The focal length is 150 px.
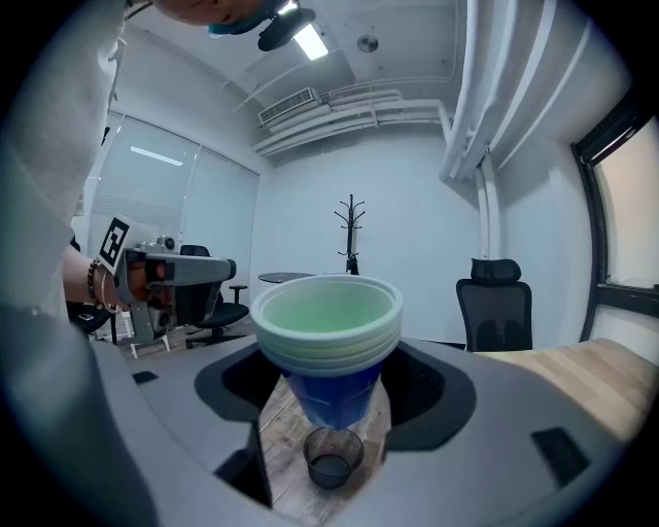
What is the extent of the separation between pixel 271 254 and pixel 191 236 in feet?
4.077

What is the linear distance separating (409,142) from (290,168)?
6.359 feet

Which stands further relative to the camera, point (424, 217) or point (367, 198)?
point (367, 198)

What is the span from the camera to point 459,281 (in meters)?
0.722

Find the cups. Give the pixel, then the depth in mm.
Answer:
(327,325), 109 mm

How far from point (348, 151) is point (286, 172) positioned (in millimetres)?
1161

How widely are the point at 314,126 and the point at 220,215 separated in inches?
75.31

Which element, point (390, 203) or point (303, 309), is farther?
point (390, 203)

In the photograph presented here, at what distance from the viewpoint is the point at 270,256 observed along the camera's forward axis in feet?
8.279

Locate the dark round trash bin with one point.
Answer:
(333, 456)

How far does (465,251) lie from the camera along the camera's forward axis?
4.378 ft

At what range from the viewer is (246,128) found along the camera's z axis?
1976 millimetres

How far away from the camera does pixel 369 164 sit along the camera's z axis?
186.8 centimetres

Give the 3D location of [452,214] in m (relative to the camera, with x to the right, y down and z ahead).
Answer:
(1.354, -0.479, 1.413)

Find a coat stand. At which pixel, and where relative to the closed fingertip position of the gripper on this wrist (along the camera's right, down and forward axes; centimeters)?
(350,233), offset (24.6, -33.8, 163.7)

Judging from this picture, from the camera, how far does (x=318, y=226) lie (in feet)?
7.022

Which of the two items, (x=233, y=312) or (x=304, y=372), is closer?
(x=304, y=372)

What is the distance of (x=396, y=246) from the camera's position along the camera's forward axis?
168.4cm

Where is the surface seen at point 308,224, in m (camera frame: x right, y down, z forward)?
(-0.310, -0.484, 2.218)

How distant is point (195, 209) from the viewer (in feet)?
5.253
